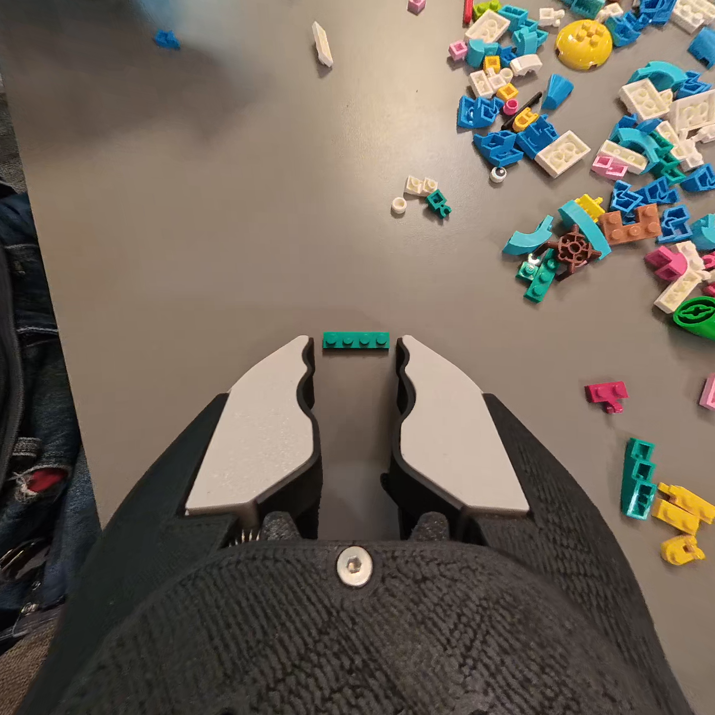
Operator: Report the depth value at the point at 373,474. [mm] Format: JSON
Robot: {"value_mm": 137}
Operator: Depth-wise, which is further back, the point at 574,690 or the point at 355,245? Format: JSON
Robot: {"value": "point at 355,245"}
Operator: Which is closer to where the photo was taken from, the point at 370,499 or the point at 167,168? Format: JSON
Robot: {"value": "point at 370,499"}
